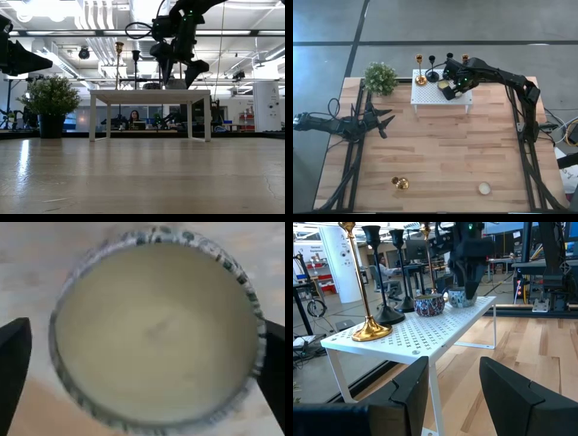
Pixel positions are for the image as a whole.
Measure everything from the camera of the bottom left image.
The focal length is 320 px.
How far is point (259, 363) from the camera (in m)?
0.09
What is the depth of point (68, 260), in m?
0.12
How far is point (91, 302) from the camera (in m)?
0.09
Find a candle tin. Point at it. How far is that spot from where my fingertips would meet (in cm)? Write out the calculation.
Where the fingertips would meet: at (145, 337), depth ≈ 10.9 cm
Candle tin: at (153, 339), depth ≈ 9.0 cm
Ahead = object depth - fingertip depth = 9.0 - 10.9 = -1.9 cm
Right of the fingertips ≈ 0.0 cm
Down from the fingertips ≈ -0.3 cm
Straight-line distance = √(ahead² + right² + down²) = √((-1.9)² + 0.0² + (-0.3)²) = 1.9 cm
